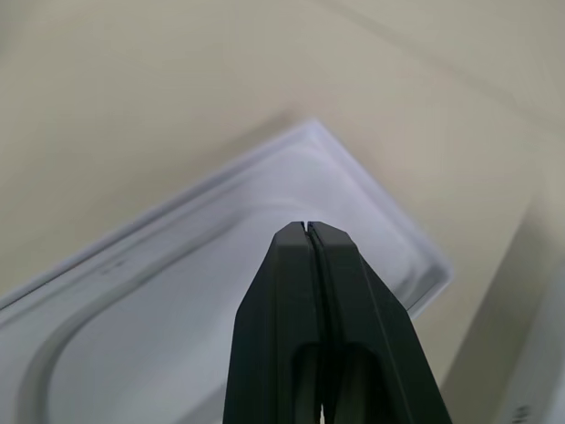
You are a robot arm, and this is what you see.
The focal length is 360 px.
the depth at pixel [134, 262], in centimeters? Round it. 13
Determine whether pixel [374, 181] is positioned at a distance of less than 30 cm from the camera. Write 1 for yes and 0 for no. 1
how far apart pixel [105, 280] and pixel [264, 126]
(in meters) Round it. 0.10
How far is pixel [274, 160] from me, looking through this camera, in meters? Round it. 0.16
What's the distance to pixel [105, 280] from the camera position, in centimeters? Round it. 13
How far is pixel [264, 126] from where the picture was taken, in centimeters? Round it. 17
